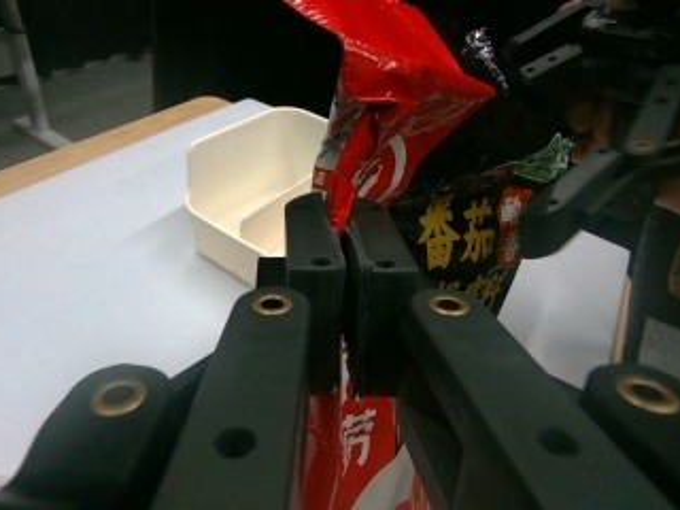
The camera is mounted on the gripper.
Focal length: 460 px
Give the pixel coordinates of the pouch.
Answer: (402,139)
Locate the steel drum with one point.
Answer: I can't find the steel drum in this picture.
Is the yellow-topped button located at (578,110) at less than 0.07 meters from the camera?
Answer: The camera can't see the yellow-topped button from here.
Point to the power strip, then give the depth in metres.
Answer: I can't tell, because I don't see any power strip.
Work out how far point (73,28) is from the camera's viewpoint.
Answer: approx. 2.035 meters
